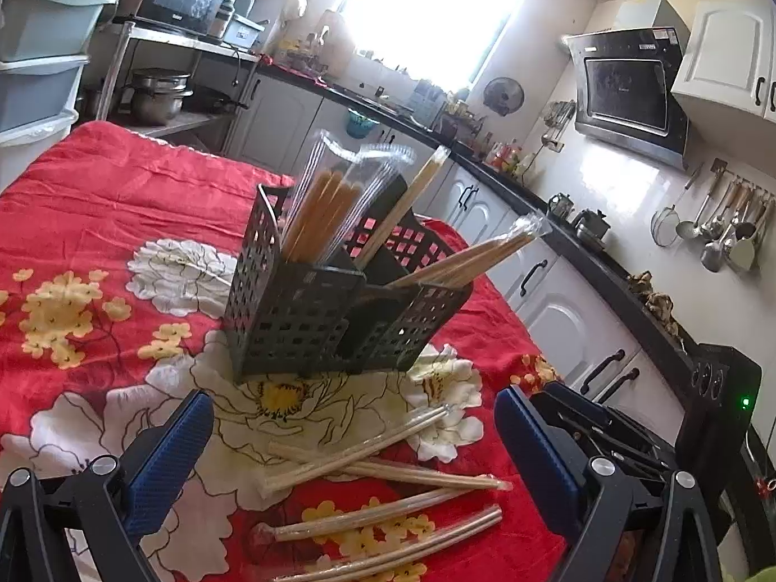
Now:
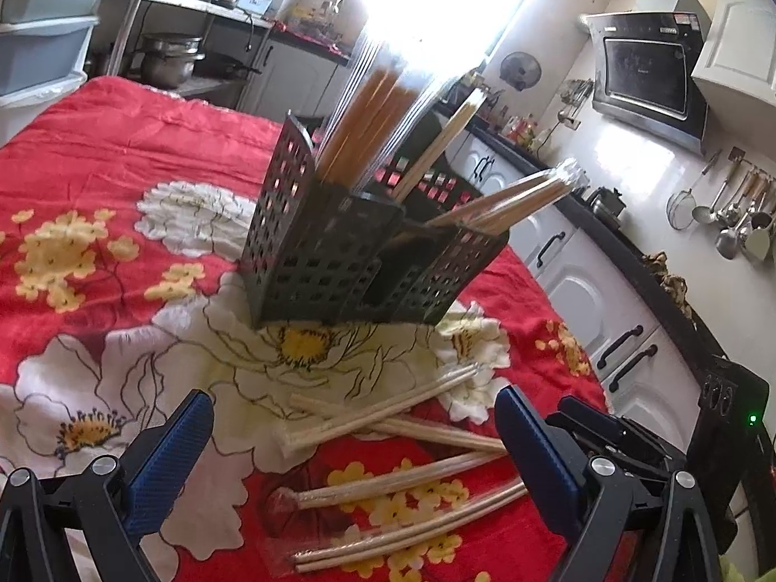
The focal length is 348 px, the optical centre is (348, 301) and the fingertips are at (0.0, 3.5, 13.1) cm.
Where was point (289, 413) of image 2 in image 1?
[267, 459]
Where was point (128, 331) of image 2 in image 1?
[126, 390]
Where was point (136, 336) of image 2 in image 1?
[133, 394]
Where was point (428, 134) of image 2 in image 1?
[394, 194]
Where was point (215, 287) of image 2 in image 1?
[200, 345]
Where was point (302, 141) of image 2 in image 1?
[270, 220]
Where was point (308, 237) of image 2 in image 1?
[279, 304]
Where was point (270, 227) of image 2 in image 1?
[246, 293]
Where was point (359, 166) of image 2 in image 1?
[320, 245]
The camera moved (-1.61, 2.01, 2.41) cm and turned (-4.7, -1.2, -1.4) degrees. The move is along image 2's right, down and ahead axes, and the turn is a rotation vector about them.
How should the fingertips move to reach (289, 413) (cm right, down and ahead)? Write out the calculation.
In image 1: (267, 459)
Lens distortion: too large to triangulate
Estimated depth ≈ 18.5 cm
Right of the camera ≈ -3.3 cm
Down from the camera ≈ 6.3 cm
From the fingertips = (right, down, depth) − fingertips = (-3.3, 6.3, 18.5) − (0.0, 3.5, 13.1) = (-3.3, 2.8, 5.4) cm
Between the fingers? no
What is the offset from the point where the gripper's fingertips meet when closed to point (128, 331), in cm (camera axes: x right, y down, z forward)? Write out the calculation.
In image 1: (126, 390)
Lens distortion: too large to triangulate
Estimated depth ≈ 15.7 cm
Right of the camera ≈ -11.6 cm
Down from the camera ≈ 1.6 cm
From the fingertips = (right, down, depth) − fingertips = (-11.6, 1.6, 15.7) − (0.0, 3.5, 13.1) = (-11.6, -1.9, 2.6) cm
Between the fingers? no
